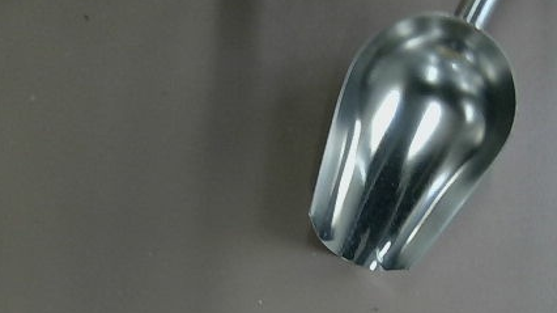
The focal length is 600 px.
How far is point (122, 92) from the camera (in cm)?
36.7
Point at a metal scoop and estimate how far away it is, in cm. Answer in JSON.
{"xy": [426, 98], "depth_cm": 35.4}
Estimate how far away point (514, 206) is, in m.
0.381
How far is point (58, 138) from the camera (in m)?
0.363
